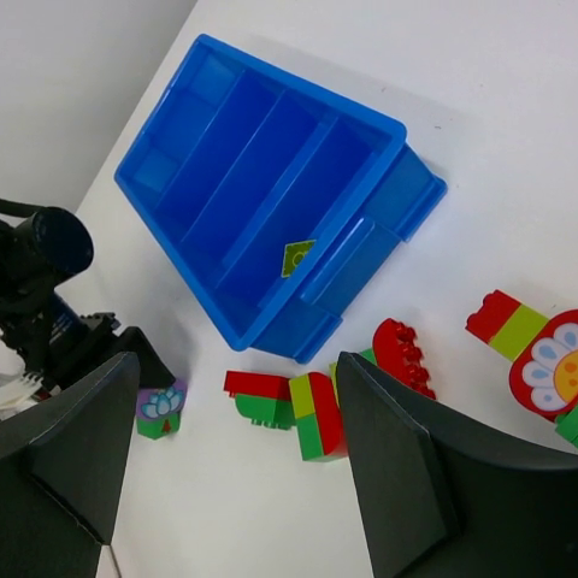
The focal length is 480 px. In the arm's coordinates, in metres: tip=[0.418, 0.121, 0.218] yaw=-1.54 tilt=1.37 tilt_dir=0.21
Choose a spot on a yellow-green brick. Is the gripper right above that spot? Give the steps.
Yellow-green brick: pixel (524, 324)
Where the gripper would land: (474, 440)
Error right in the picture ≈ 0.052 m
Error up in the picture ≈ 0.057 m
Picture right, in the arm's axes = (cos(yaw), sin(yaw)) = (cos(-1.54), sin(-1.54)) = (0.031, -1.000)
Picture up, in the arm's axes = (-sin(yaw), cos(yaw)) = (1.000, 0.031)
Move = error right × picture right + error up × picture up = 0.052 × (0.031, -1.000) + 0.057 × (1.000, 0.031) = (0.059, -0.050) m
New position = tip + move = (0.418, 0.121) + (0.059, -0.050) = (0.477, 0.071) m
Distance to move = √(0.059² + (-0.050)²) = 0.077 m
Lined up (within 0.02 m)? 0.077 ≥ 0.02, so no
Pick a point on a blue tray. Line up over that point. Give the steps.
Blue tray: pixel (252, 161)
Where the gripper would land: (474, 440)
Error right in the picture ≈ -0.138 m
Error up in the picture ≈ 0.278 m
Picture right, in the arm's axes = (cos(yaw), sin(yaw)) = (cos(-1.54), sin(-1.54)) = (0.031, -1.000)
Picture up, in the arm's axes = (-sin(yaw), cos(yaw)) = (1.000, 0.031)
Move = error right × picture right + error up × picture up = -0.138 × (0.031, -1.000) + 0.278 × (1.000, 0.031) = (0.274, 0.147) m
New position = tip + move = (0.418, 0.121) + (0.274, 0.147) = (0.692, 0.268) m
Distance to move = √(0.274² + 0.147²) = 0.311 m
Lined up before moving (within 0.02 m)? 0.311 ≥ 0.02, so no
